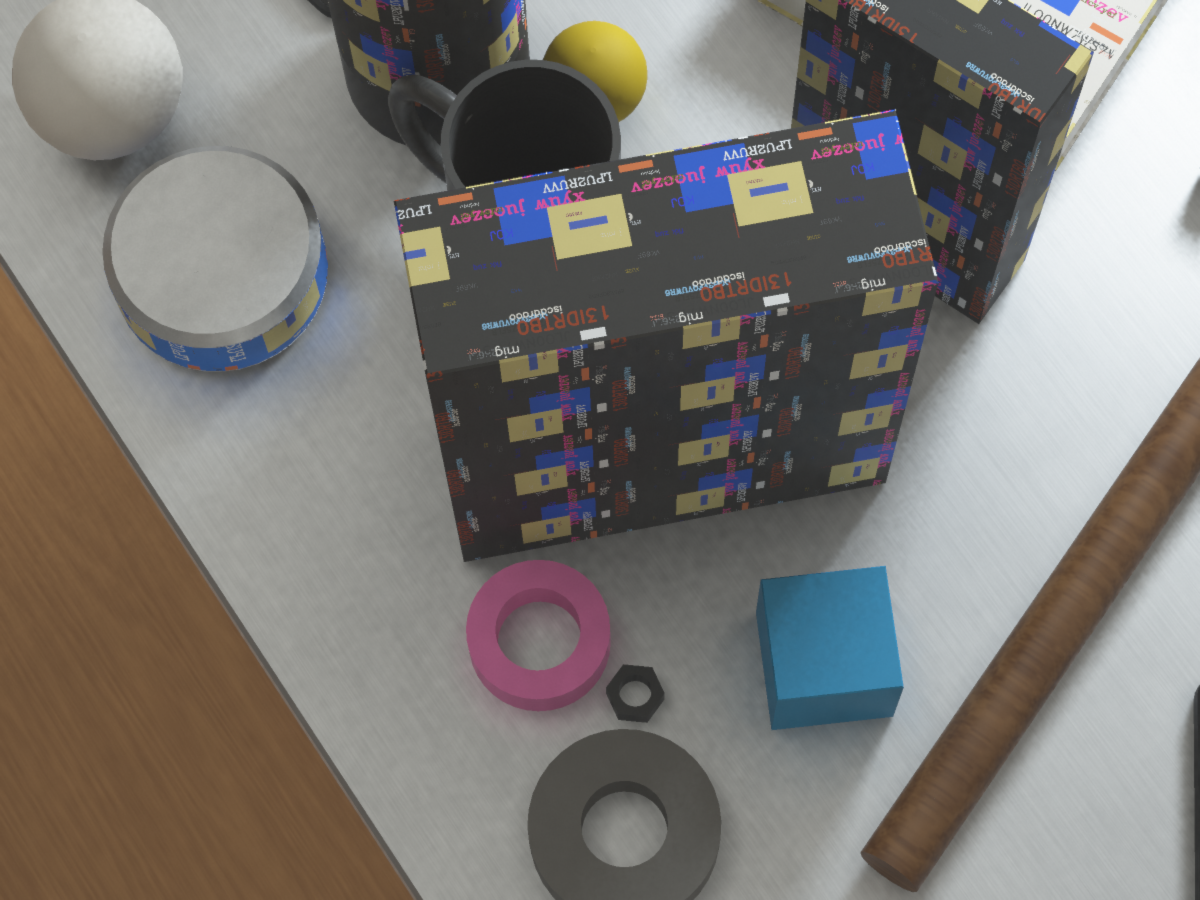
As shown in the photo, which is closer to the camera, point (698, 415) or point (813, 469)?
point (698, 415)

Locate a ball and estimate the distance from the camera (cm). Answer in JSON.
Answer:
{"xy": [97, 77], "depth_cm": 109.6}

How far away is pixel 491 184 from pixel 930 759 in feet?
0.93

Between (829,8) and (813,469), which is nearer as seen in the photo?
(829,8)

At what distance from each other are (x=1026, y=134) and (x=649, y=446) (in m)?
0.17

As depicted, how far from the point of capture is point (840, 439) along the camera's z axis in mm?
1041

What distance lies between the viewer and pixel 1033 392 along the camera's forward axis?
1115 millimetres

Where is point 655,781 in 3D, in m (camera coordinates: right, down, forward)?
(0.020, 0.122, 1.048)

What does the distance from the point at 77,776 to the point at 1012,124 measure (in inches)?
41.68

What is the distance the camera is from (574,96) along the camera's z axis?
1056mm

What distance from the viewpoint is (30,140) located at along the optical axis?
115.6 cm

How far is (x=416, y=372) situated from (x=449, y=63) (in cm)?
12.4

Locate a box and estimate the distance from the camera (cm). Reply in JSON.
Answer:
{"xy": [955, 118], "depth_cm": 98.7}

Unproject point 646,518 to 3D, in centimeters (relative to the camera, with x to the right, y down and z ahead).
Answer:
(1.8, 2.6, 108.7)

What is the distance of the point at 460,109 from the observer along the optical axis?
1042 millimetres

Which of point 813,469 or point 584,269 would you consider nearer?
point 584,269

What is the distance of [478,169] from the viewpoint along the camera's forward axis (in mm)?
1103

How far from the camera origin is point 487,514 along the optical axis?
1.04 meters

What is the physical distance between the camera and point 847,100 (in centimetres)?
102.9
